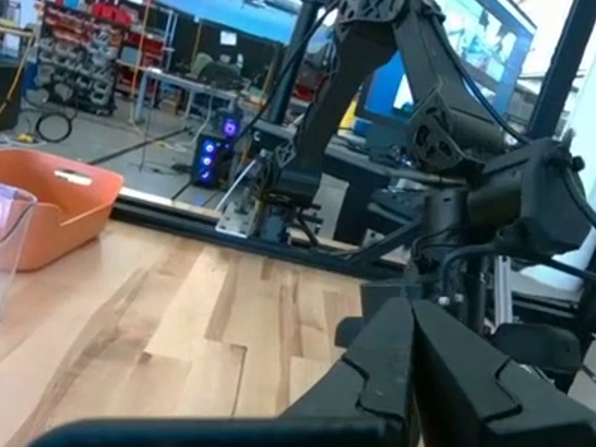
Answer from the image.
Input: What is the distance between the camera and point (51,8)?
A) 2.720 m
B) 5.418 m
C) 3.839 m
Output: C
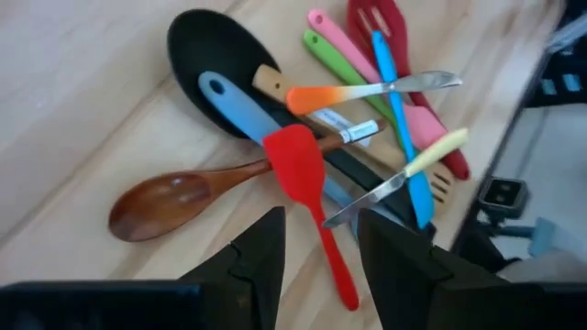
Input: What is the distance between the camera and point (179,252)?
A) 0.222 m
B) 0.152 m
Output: A
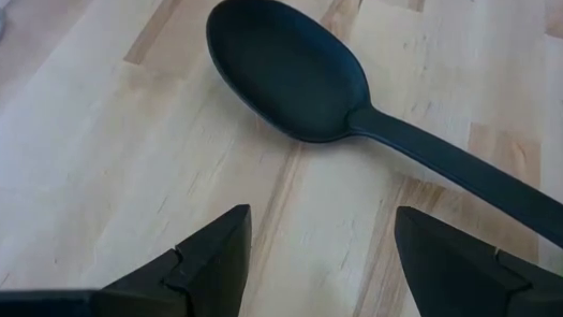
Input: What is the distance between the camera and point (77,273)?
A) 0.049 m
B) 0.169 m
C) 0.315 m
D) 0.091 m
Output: B
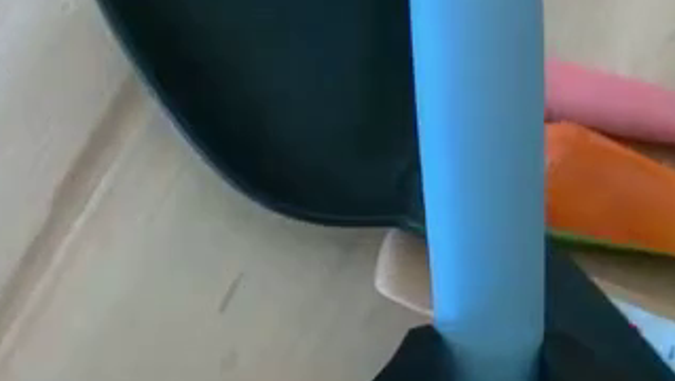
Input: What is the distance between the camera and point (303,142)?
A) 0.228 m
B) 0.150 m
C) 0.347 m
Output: B
